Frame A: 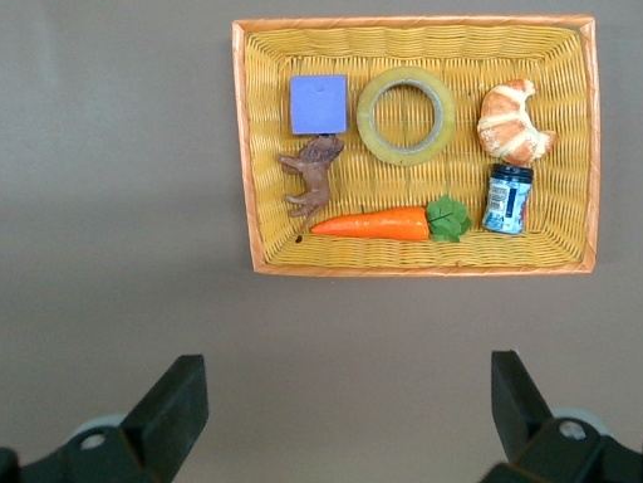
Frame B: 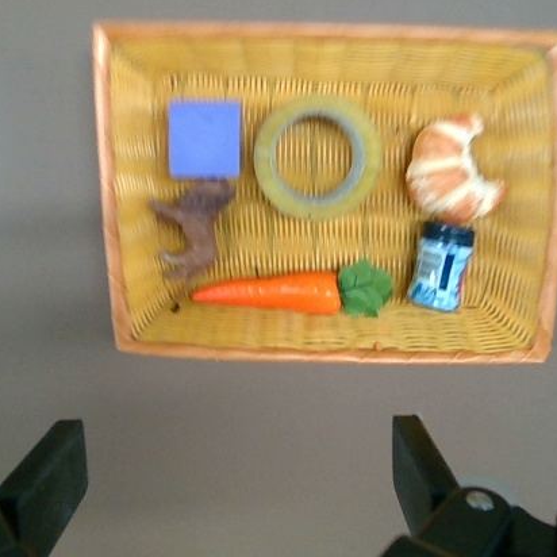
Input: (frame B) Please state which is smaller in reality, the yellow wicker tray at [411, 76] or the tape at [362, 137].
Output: The tape.
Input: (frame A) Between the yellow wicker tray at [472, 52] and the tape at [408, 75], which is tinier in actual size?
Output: The tape.
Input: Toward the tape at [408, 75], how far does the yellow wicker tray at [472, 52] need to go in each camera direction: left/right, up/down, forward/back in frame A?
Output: 7.5cm left, 2.8cm down and 0.4cm back.
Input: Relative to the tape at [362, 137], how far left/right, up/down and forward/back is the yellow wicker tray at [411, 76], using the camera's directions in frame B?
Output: 4.6cm right, 5.7cm up and 0.9cm forward.
